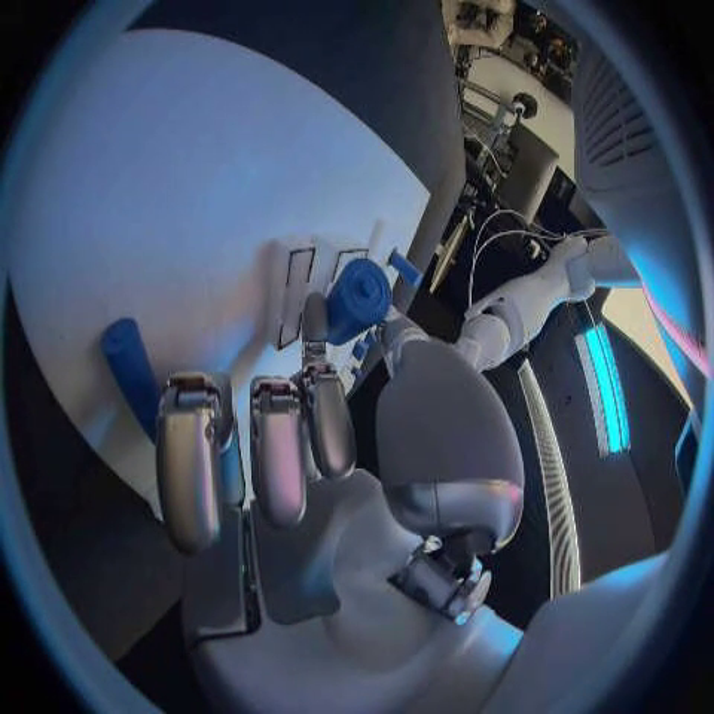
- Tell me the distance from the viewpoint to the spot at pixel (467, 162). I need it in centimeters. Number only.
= 46.8
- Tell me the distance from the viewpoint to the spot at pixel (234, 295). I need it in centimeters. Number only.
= 8.9
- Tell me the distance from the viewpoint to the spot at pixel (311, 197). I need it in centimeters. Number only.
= 9.9
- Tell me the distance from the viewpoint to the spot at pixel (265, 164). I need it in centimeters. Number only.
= 6.7
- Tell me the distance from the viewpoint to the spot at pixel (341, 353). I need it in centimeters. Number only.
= 27.2
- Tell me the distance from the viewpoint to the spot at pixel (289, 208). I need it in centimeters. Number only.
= 9.1
